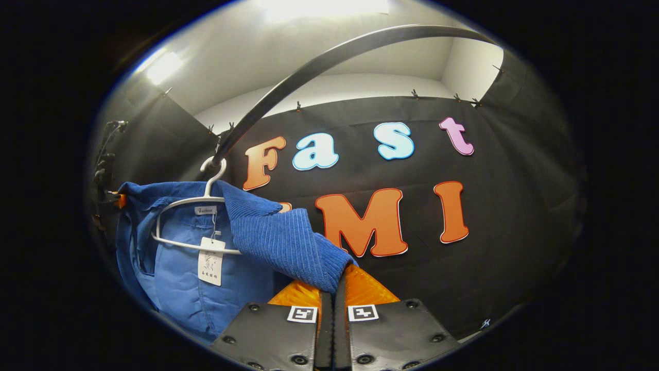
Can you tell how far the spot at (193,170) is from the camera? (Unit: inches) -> ~30.3 in
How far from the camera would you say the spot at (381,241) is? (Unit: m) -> ~0.576 m
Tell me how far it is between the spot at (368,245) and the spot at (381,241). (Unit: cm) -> ~5.0 cm
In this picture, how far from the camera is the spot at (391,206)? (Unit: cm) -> ~61.9 cm
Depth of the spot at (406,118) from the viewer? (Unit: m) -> ~0.789 m
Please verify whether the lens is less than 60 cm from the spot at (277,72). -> no
